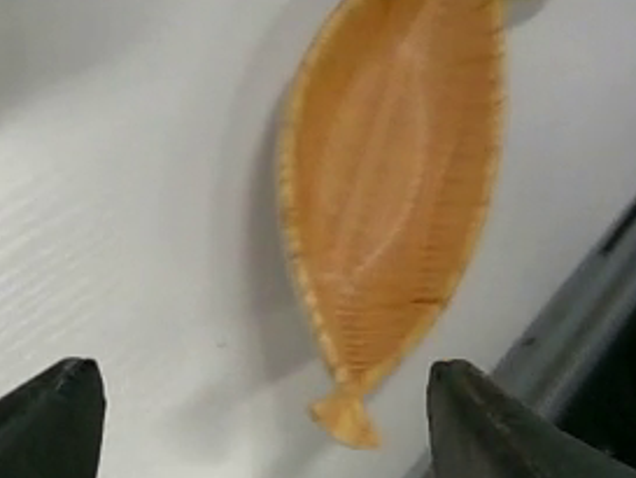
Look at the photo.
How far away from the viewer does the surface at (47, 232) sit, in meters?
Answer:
0.325 meters
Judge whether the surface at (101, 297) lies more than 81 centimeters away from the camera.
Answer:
No
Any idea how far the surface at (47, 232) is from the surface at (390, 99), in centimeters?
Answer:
17.6 centimeters
